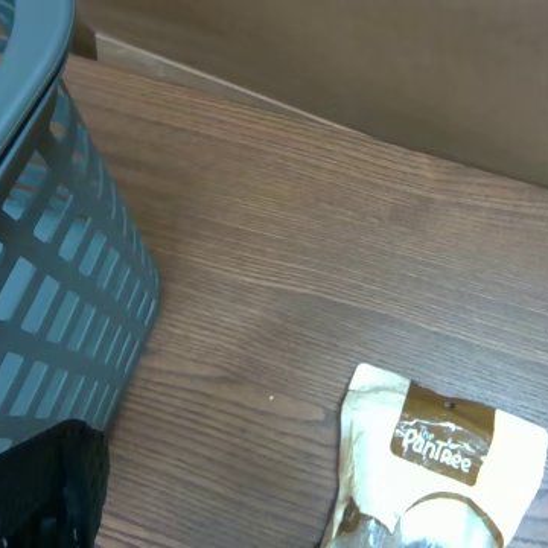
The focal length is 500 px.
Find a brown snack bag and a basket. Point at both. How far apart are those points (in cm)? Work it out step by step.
Brown snack bag: at (443, 457), depth ≈ 35.7 cm
Basket: at (3, 273), depth ≈ 18.7 cm
Difference in the image plane ≈ 24.3 cm
Depth difference = 35.7 - 18.7 = 17.0 cm
Total distance = √(difference in the image plane² + depth difference²) = √(24.3² + 17.0²) = 29.7 cm
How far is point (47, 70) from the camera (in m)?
0.159
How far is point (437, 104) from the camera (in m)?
0.442
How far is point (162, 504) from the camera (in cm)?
36.4
